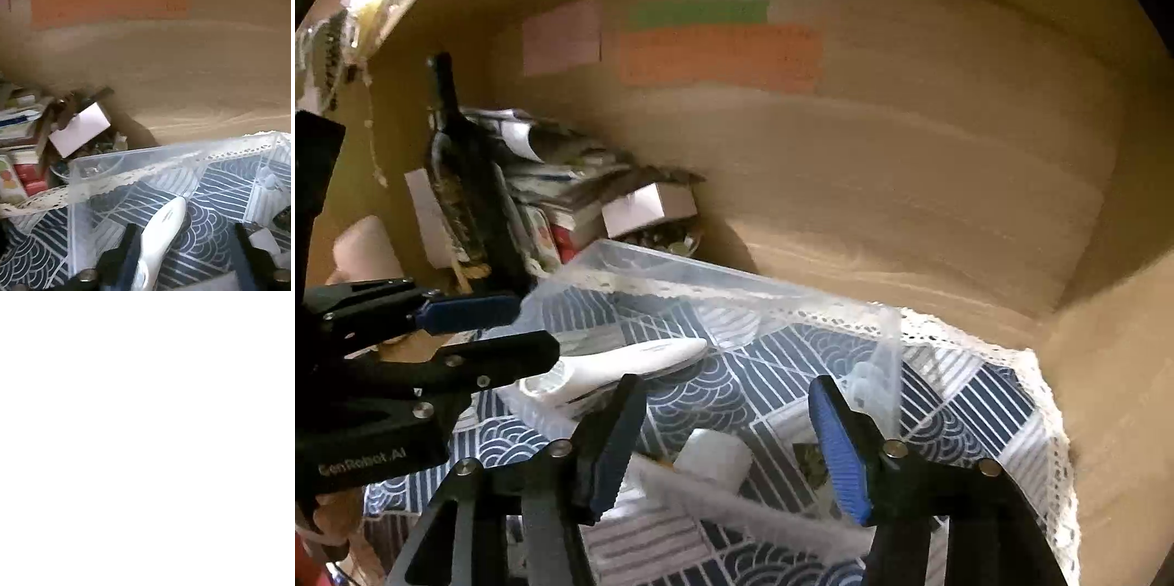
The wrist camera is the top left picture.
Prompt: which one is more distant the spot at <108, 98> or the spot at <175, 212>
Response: It would be the spot at <108, 98>.

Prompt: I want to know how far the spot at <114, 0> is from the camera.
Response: I'd estimate 10.3 inches.

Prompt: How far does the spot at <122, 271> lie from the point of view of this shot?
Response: The camera is 3.3 inches from the spot at <122, 271>.

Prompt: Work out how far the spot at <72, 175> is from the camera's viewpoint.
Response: I'd estimate 8.8 inches.

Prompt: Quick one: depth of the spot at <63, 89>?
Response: Estimated at 12.4 inches.

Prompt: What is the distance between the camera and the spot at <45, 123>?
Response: It's 10.2 inches away.

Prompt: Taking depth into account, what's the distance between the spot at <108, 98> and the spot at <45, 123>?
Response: Roughly 4.1 inches.

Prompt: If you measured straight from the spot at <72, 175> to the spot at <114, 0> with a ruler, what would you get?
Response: Looks like 8.5 inches.

